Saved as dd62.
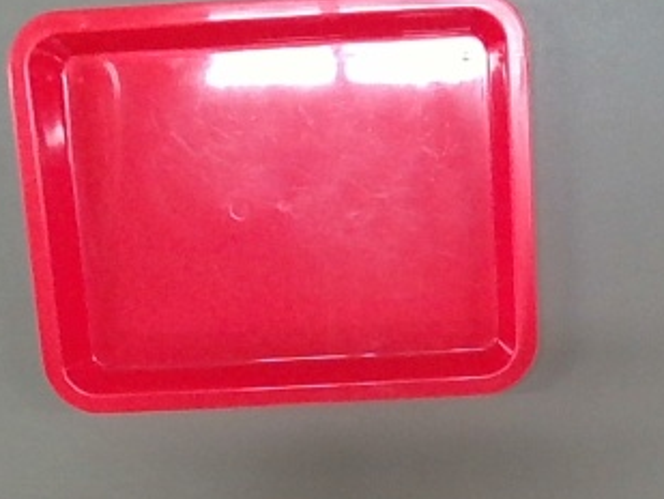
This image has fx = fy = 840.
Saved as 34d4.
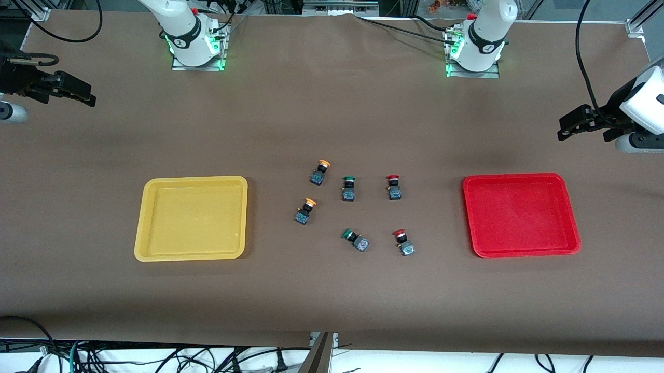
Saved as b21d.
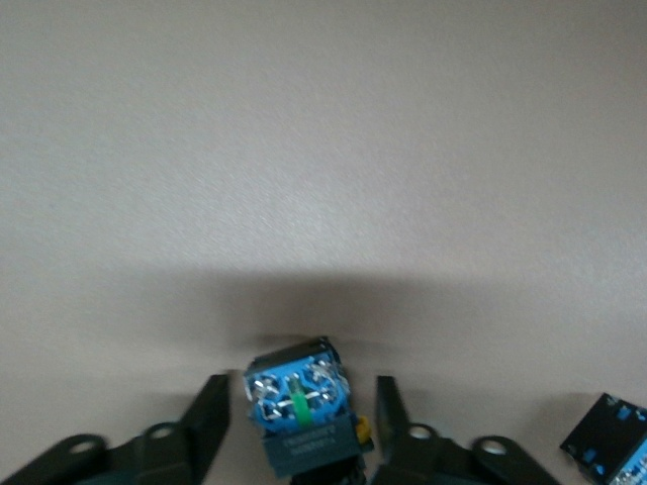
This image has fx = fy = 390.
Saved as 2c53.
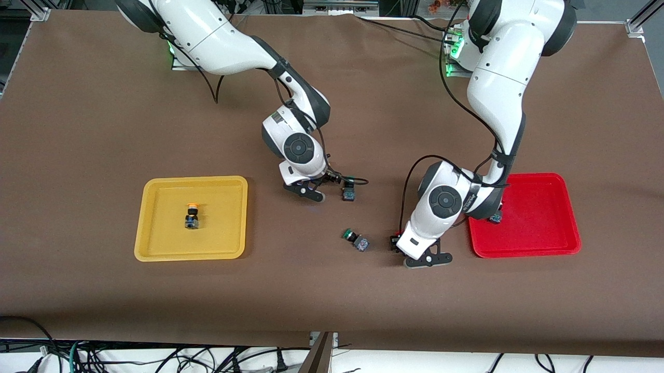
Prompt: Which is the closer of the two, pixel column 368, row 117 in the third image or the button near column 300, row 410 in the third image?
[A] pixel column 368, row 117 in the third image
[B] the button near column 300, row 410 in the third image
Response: B

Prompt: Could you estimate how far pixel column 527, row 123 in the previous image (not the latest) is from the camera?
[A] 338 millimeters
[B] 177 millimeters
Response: B

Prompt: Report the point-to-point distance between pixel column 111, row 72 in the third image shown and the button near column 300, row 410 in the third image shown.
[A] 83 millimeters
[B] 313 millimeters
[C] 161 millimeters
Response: C

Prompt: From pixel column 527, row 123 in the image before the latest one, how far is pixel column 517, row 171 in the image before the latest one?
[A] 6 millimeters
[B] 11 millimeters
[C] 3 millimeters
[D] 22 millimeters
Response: D

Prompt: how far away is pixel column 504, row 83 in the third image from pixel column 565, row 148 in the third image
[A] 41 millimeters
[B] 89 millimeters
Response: A

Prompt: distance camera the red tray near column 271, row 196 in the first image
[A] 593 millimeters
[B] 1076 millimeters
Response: A

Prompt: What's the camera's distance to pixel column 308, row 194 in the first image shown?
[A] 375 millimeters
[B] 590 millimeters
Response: B

